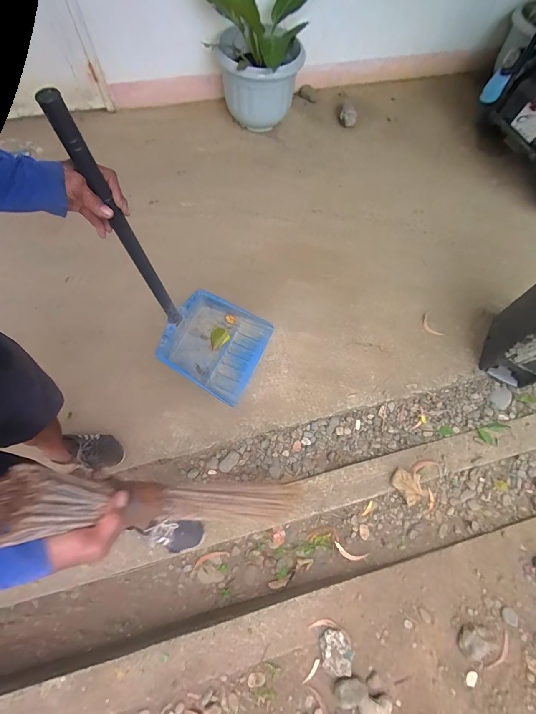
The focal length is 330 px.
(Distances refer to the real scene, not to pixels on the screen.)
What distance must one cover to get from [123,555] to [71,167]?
3.454ft

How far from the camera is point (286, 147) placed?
1713mm

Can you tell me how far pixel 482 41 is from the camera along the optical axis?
193.1cm

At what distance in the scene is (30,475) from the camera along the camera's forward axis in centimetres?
31.8

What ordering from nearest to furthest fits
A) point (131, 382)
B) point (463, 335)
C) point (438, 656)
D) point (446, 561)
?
point (438, 656), point (446, 561), point (131, 382), point (463, 335)

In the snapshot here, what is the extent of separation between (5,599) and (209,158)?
1934mm

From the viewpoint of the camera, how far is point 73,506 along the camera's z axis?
13.10 inches

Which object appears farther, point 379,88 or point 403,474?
point 379,88

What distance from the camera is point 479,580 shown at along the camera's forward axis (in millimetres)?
1004

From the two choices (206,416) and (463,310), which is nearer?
(206,416)

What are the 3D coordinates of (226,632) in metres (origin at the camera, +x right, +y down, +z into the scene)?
(-0.119, 0.788, 0.933)

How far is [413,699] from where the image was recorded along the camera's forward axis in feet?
2.864

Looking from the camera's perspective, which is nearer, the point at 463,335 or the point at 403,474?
the point at 403,474

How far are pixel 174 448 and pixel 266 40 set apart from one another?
1686mm

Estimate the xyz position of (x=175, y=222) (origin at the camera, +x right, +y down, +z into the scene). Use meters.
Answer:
(-0.444, -0.644, 1.566)

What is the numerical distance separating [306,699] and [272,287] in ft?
4.344

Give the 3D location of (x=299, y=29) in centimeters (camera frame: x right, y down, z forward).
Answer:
(14.6, -150.1, 149.4)

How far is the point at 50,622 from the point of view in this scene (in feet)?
3.739

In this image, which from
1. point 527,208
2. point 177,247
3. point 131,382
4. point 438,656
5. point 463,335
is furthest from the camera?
point 527,208

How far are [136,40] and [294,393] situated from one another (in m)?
1.838

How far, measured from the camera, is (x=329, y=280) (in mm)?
1455

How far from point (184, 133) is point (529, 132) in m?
1.705

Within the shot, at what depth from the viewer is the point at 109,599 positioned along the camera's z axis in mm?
1146
